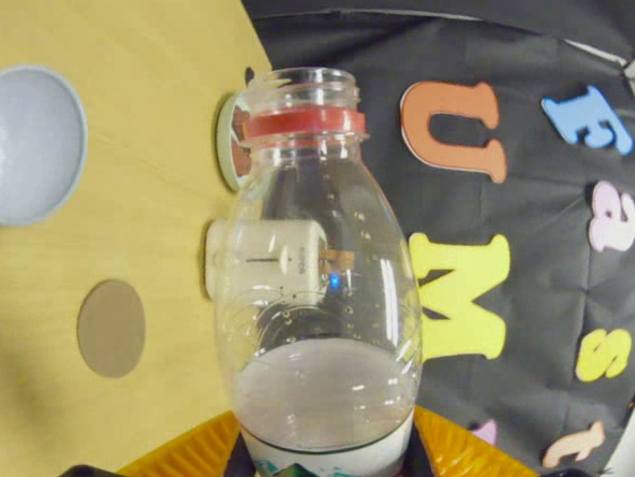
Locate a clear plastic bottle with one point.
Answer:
[318, 303]

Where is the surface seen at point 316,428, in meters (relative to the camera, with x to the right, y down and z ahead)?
(-0.001, 0.061, 0.085)

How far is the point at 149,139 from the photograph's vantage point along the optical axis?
1.328 feet

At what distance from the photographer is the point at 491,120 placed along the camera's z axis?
0.88 metres

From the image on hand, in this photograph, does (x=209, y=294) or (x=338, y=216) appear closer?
(x=338, y=216)

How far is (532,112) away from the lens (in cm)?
89.3

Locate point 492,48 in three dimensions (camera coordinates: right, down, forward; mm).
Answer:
(563, -744, 900)

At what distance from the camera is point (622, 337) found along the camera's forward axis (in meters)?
0.80

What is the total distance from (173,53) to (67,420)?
22.27 inches

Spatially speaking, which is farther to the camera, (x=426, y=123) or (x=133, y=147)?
(x=426, y=123)

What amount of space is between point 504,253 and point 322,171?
0.87 meters

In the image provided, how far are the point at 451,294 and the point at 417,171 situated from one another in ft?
1.18

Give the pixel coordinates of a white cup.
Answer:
(9, 147)

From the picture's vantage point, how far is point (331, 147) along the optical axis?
0.317ft

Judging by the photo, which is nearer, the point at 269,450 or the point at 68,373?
the point at 269,450

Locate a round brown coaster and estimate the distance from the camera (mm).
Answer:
(112, 328), 283 mm

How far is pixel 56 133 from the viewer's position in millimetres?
131

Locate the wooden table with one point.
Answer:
[62, 13]

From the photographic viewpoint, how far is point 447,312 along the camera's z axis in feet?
2.60

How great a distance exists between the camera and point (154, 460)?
3.30 inches

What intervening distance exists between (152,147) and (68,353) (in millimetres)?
307
